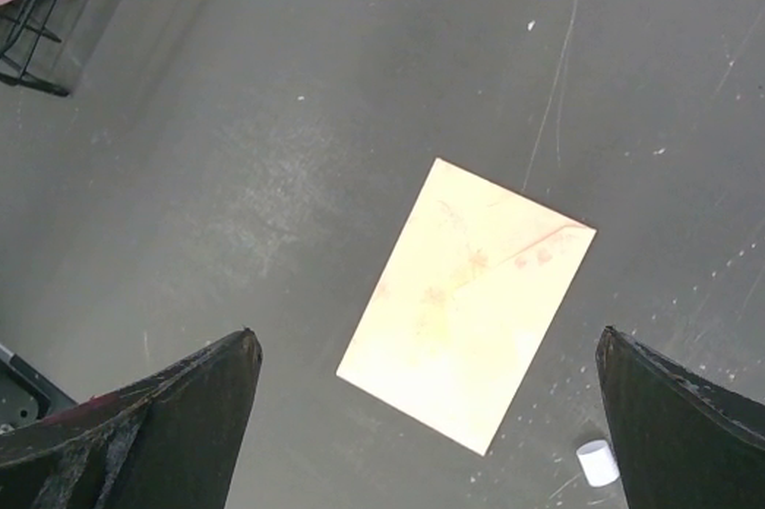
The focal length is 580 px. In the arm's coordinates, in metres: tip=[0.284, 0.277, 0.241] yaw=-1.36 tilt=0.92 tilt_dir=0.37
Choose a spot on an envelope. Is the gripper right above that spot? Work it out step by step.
Envelope: pixel (481, 265)
Going straight down, the gripper lands at: (500, 306)
Offset right in the image ≈ -0.012 m
Offset up in the image ≈ 0.026 m
Image right, in the arm's axes = (cos(yaw), sin(yaw)) = (cos(-1.36), sin(-1.36)) = (0.209, -0.978)
Image up, in the arm's axes = (-sin(yaw), cos(yaw)) = (0.978, 0.209)
Move = offset right × image right + offset up × image up = -0.012 × (0.209, -0.978) + 0.026 × (0.978, 0.209) = (0.023, 0.017) m
Goal = tip + move = (0.284, 0.277) + (0.023, 0.017) = (0.307, 0.294) m
Length of the move = √(0.023² + 0.017²) = 0.029 m
Lined up (within 0.02 m)? 0.029 ≥ 0.02, so no
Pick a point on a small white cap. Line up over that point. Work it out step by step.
Small white cap: pixel (596, 457)
Going straight down, the gripper lands at: (500, 306)
Offset right in the image ≈ 0.060 m
Offset up in the image ≈ -0.089 m
Image right, in the arm's axes = (cos(yaw), sin(yaw)) = (cos(-1.36), sin(-1.36)) = (0.209, -0.978)
Image up, in the arm's axes = (-sin(yaw), cos(yaw)) = (0.978, 0.209)
Move = offset right × image right + offset up × image up = 0.060 × (0.209, -0.978) + (-0.089) × (0.978, 0.209) = (-0.075, -0.077) m
Goal = tip + move = (0.284, 0.277) + (-0.075, -0.077) = (0.209, 0.200) m
Length of the move = √((-0.075)² + (-0.077)²) = 0.107 m
Lined up before the move (within 0.02 m)? 0.107 ≥ 0.02, so no
